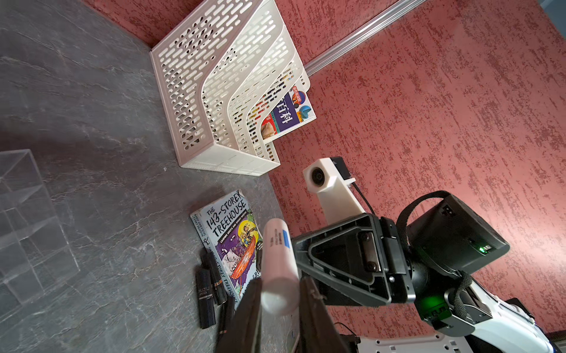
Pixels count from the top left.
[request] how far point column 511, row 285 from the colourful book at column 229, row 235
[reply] About 80.5 cm.
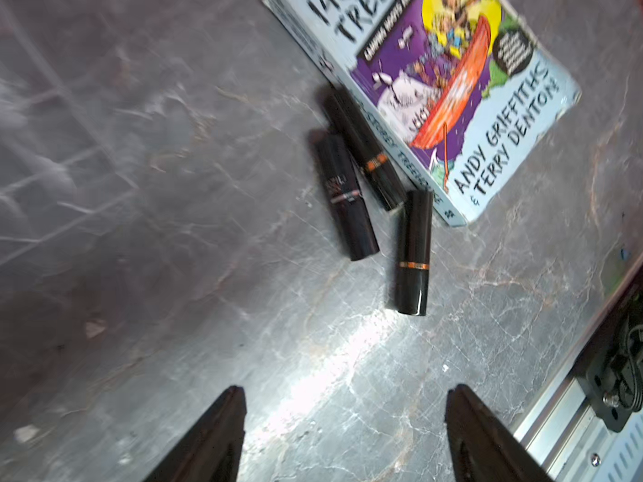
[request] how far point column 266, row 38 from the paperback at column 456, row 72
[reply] About 13.0 cm.
